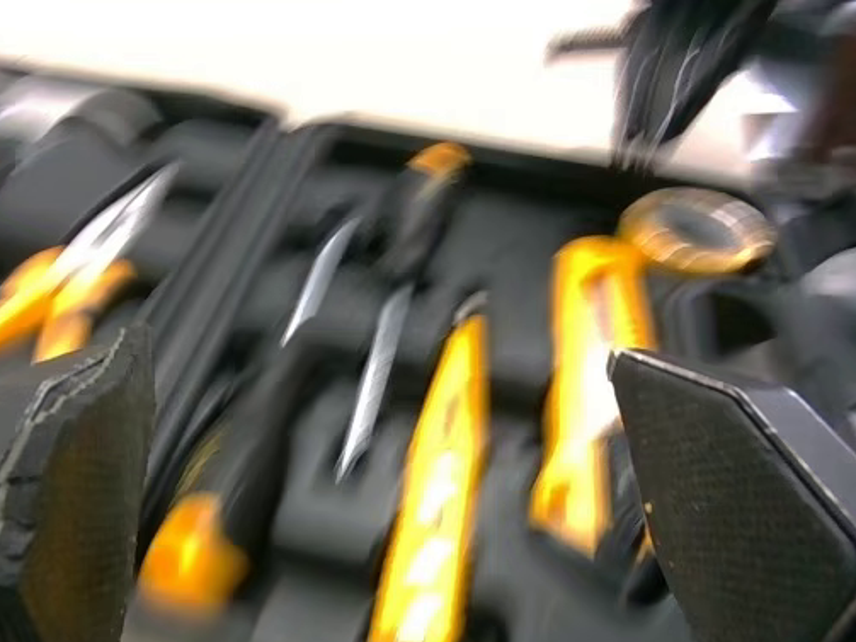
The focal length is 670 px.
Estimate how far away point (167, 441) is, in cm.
18.1
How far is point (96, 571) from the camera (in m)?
0.072
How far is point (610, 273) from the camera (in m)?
0.238
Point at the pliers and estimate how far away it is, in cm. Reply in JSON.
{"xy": [53, 298], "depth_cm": 21.7}
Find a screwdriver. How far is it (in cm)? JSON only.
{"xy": [416, 630], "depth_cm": 15.2}
